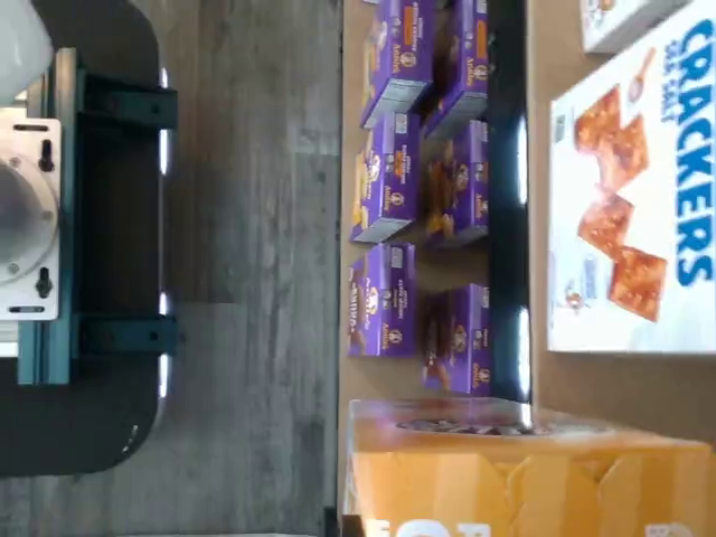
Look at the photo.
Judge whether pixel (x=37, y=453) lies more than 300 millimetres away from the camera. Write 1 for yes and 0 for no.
1
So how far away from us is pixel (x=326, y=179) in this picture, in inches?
Approximately 43.1 inches
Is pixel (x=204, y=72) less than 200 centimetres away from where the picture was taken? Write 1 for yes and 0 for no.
1
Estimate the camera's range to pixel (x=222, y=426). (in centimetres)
Approximately 102.0 centimetres
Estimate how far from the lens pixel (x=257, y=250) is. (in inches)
Approximately 41.7 inches
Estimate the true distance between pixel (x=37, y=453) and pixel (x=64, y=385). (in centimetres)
Approximately 6.9 centimetres
